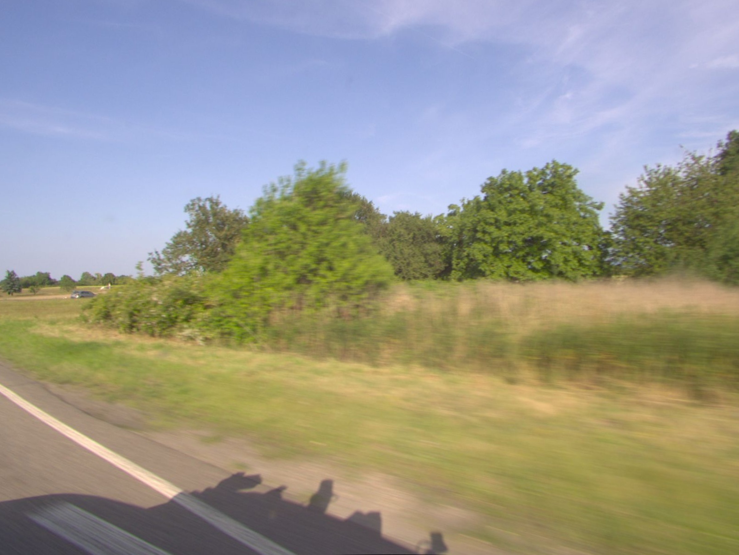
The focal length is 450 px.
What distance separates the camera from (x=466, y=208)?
46.1 meters

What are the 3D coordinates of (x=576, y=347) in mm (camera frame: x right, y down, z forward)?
(3175, 1035, 6803)

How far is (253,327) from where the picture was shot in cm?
1176

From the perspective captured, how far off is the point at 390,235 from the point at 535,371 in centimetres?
3804

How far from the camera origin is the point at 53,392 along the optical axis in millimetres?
6831

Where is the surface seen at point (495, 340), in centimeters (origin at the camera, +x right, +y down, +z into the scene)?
(222, 105, 783)

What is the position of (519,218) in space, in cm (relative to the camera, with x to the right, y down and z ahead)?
(1169, -443, 3488)

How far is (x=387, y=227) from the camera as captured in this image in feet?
163

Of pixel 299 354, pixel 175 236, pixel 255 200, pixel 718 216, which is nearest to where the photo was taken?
pixel 299 354

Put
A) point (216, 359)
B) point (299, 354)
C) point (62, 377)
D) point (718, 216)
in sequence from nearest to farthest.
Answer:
point (62, 377) → point (216, 359) → point (299, 354) → point (718, 216)

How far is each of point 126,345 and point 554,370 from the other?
10420mm

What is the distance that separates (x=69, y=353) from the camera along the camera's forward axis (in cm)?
1037

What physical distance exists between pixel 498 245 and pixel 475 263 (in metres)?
2.54

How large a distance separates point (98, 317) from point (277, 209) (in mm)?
8799

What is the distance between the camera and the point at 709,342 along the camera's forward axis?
5.87m

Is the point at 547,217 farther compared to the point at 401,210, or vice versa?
the point at 401,210

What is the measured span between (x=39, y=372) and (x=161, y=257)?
1992 cm

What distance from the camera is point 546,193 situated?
3868cm

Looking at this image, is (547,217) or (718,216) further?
(547,217)

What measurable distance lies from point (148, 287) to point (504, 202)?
2878 cm

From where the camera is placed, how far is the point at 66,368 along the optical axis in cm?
842

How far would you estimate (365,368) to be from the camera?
7.84 meters

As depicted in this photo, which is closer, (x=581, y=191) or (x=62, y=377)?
(x=62, y=377)
